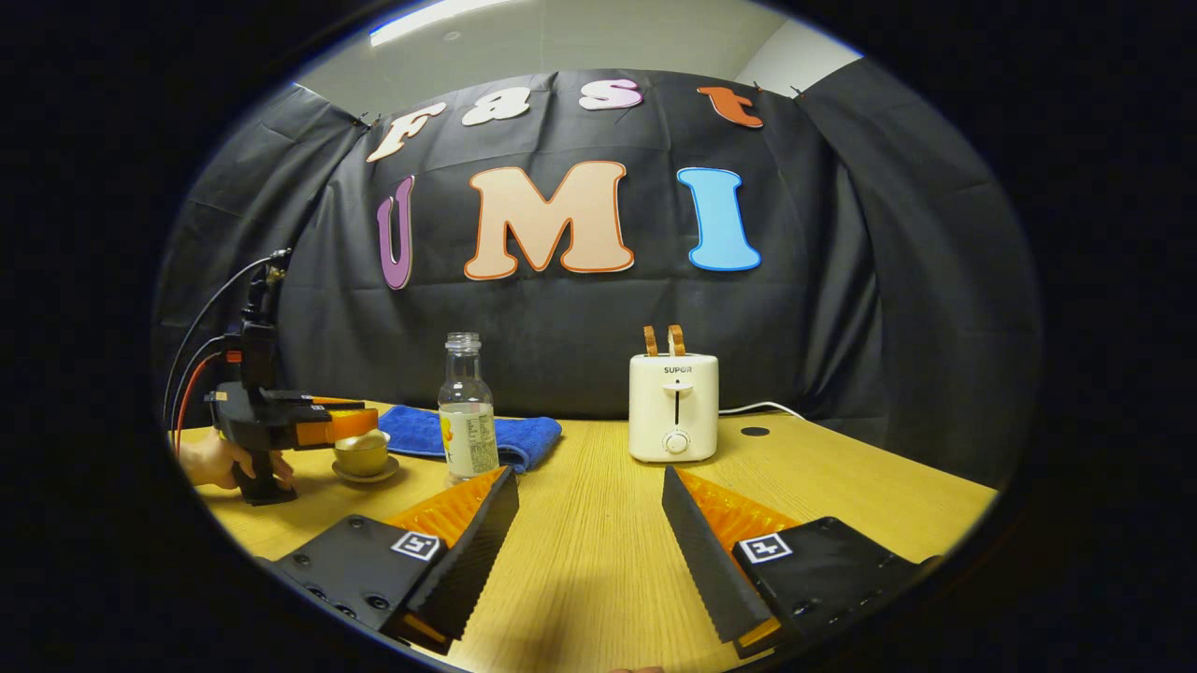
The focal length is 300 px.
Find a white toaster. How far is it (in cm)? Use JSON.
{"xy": [670, 379], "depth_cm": 40.3}
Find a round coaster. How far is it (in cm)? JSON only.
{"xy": [393, 464], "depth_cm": 30.7}
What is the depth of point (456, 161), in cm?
64.4
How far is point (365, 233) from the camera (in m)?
0.628
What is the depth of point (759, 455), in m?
0.402
